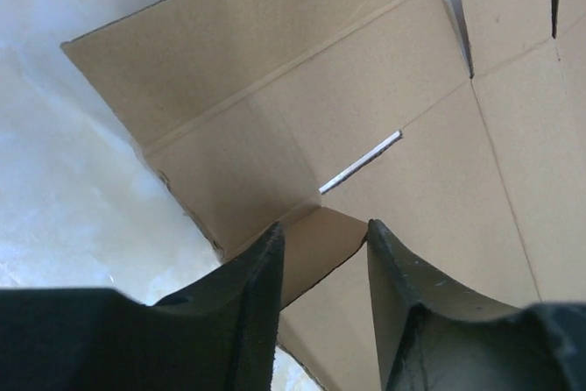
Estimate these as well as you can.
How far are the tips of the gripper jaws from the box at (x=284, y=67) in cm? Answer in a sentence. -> From the fingertips, the distance to the box comes to 7.9 cm.
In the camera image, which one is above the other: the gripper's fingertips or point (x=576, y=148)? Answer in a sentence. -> In the camera image, point (x=576, y=148) is above the gripper's fingertips.
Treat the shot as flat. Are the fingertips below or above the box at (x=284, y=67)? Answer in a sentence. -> The fingertips appear below the box at (x=284, y=67) in the shot.
